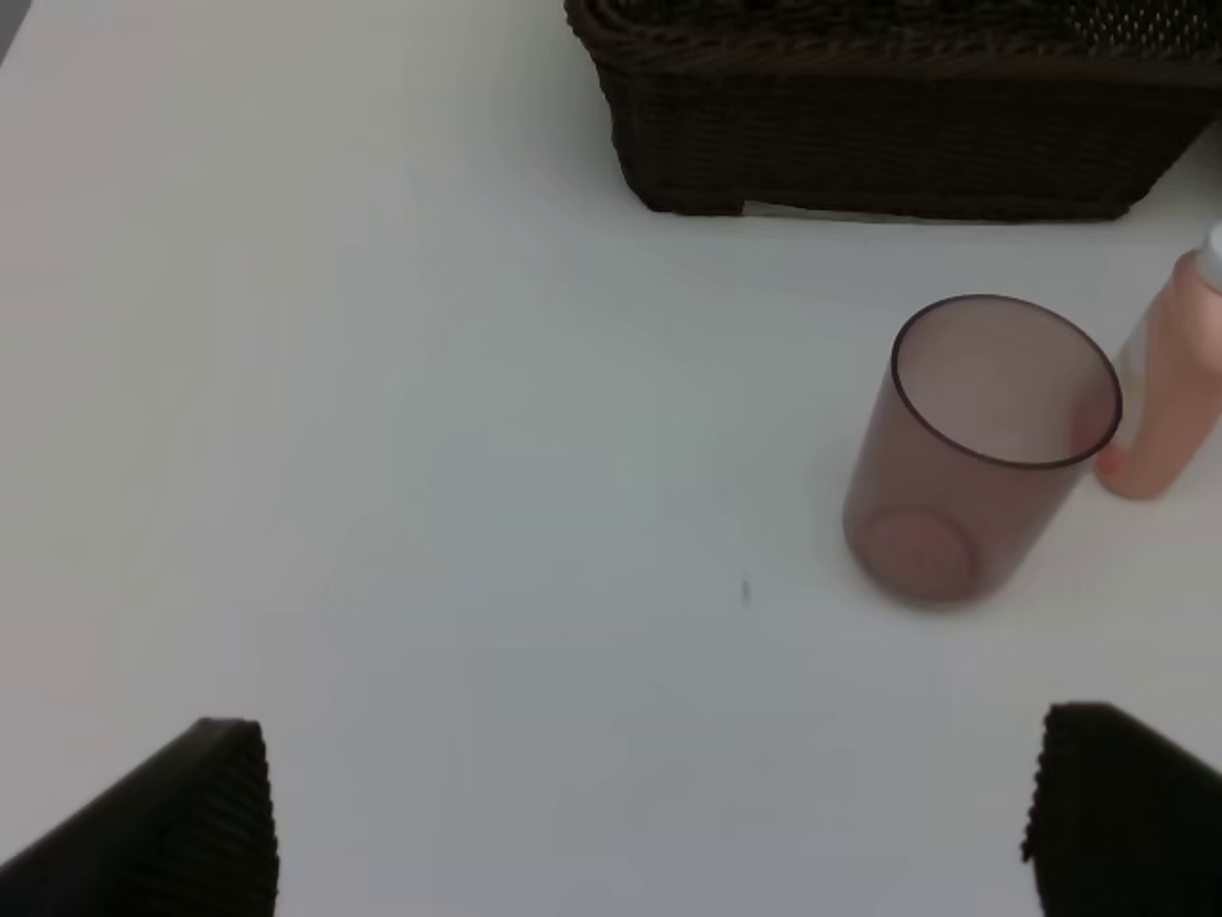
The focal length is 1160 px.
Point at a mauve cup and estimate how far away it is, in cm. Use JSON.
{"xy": [999, 400], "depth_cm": 41.2}
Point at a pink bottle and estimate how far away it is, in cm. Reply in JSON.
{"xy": [1169, 363], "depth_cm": 42.5}
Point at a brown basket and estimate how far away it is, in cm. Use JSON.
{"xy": [948, 109], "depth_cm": 49.0}
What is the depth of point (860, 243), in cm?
55.8
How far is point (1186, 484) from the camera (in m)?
0.477
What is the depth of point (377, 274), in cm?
53.3
